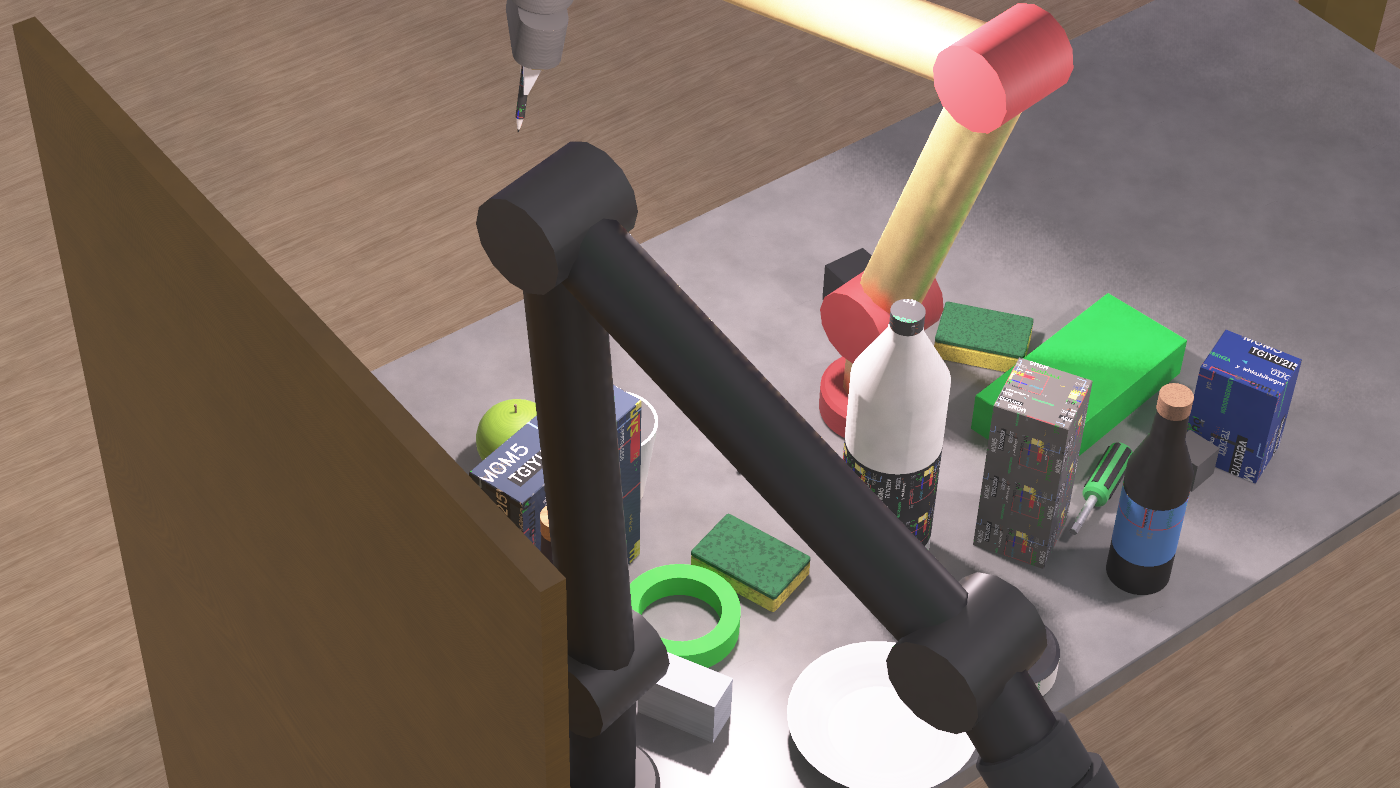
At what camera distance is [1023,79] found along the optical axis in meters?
2.067

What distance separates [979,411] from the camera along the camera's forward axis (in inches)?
96.61

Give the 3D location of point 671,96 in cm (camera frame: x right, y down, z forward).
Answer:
(-5.0, -52.0, 437.8)

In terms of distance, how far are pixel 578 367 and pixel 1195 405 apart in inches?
33.73

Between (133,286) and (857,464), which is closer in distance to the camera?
(133,286)

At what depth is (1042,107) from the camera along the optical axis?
2852mm

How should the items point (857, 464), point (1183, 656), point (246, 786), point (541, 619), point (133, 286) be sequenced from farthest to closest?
1. point (1183, 656)
2. point (246, 786)
3. point (857, 464)
4. point (133, 286)
5. point (541, 619)

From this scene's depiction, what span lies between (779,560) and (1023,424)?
0.262 meters

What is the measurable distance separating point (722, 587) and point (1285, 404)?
1.900ft

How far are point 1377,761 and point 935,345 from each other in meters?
1.203

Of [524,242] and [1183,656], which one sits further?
[1183,656]

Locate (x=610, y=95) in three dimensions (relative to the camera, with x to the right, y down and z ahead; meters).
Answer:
(-0.156, -0.522, 4.376)

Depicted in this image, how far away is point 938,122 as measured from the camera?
7.118 ft

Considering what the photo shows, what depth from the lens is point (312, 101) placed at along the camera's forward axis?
4344mm

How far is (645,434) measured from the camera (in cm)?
237.8

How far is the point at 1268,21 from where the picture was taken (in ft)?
9.785

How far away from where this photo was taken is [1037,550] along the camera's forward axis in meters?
2.334
